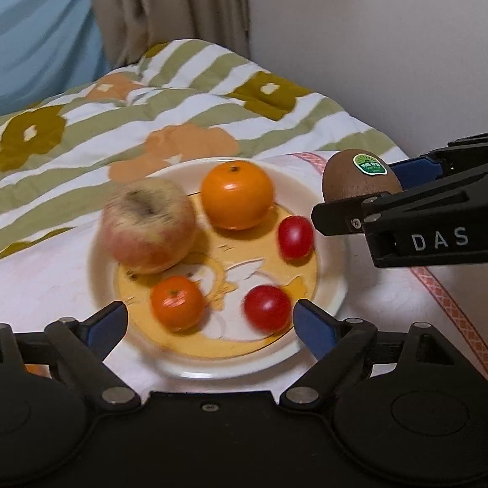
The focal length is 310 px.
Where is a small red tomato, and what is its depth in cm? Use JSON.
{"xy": [267, 305], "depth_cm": 19.1}
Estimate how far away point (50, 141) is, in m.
0.716
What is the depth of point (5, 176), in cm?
68.8
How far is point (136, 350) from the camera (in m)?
0.175
